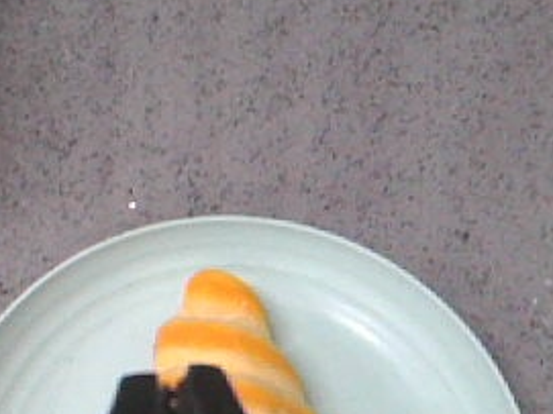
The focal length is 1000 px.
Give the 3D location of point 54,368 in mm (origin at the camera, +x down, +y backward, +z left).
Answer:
(61, -375, 84)

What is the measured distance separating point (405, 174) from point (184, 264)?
4.39 inches

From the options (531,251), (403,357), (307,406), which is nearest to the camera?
(307,406)

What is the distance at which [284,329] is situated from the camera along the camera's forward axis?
393mm

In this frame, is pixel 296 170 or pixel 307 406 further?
pixel 296 170

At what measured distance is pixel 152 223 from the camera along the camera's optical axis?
1.397 feet

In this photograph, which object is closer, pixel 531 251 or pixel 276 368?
pixel 276 368

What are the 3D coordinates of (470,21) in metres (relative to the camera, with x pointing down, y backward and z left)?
(-0.093, -0.506, -0.096)

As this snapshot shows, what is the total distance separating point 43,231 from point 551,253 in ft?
0.69

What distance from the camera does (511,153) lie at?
0.46 metres

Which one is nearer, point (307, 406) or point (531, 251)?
point (307, 406)

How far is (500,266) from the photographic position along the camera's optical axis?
41.9cm

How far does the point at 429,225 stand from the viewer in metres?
0.43

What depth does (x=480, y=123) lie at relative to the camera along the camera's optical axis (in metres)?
0.47

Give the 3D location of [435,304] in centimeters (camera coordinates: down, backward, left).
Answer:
(3.6, -37.8, -5.8)

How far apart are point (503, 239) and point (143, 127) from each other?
0.17 metres

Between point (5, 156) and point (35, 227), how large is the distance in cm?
4.4

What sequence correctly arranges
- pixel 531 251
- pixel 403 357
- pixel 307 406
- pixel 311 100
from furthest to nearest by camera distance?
pixel 311 100
pixel 531 251
pixel 403 357
pixel 307 406

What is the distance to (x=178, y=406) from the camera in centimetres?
10.2

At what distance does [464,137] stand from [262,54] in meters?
0.10

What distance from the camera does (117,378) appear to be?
1.240 ft

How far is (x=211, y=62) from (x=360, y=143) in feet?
0.28

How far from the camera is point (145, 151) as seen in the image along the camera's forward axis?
44.9 centimetres
